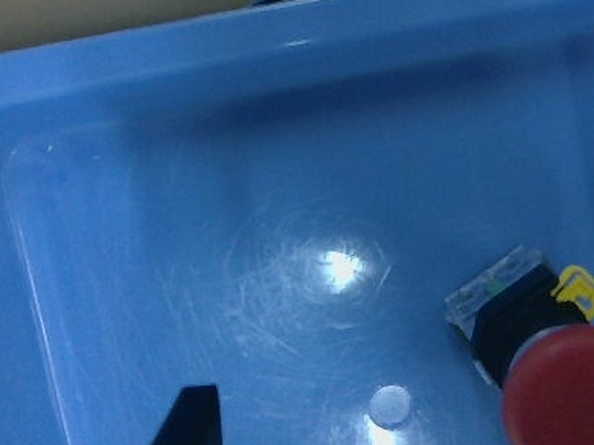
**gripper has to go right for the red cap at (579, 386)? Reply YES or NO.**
YES

